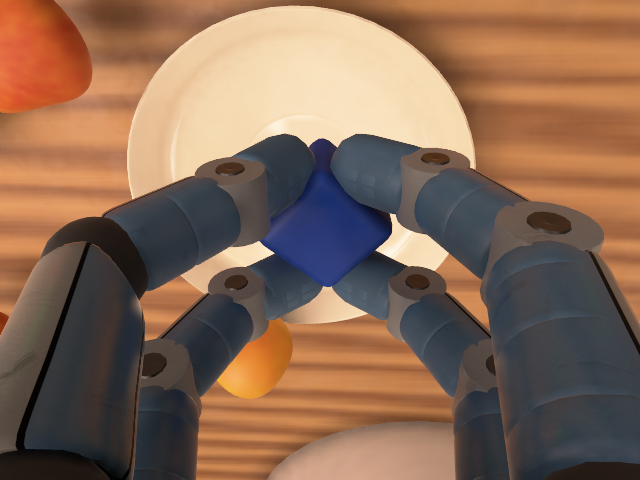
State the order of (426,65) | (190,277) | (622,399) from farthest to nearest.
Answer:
(190,277) → (426,65) → (622,399)

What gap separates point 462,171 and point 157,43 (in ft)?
1.28

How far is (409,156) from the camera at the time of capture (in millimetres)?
108

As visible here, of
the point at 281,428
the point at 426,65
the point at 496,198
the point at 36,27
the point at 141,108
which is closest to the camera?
the point at 496,198

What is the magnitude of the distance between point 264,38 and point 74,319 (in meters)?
0.36

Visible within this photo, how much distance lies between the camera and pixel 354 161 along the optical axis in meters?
0.11

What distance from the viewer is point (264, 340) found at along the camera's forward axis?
44.1 centimetres

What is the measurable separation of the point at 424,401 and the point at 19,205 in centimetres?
58.8

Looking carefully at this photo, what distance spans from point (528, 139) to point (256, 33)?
280mm

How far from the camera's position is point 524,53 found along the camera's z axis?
0.40m

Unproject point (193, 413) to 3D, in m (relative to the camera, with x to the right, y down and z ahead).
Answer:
(-0.027, 0.038, 0.097)

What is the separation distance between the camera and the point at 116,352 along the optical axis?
60 millimetres

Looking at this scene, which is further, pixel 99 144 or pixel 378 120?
pixel 99 144

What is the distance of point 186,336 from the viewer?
109 mm

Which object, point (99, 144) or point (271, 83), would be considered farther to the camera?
point (99, 144)

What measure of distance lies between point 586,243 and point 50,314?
8.2 centimetres

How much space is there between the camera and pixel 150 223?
8.5 cm

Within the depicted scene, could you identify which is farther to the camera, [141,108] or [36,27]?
[141,108]

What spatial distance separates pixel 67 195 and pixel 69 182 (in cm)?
1.7

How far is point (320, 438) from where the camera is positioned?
723 millimetres

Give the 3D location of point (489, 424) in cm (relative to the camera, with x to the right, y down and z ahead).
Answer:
(3.3, 3.6, 8.8)

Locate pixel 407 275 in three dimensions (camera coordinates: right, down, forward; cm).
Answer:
(2.5, 1.0, 12.9)

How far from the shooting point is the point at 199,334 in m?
0.11
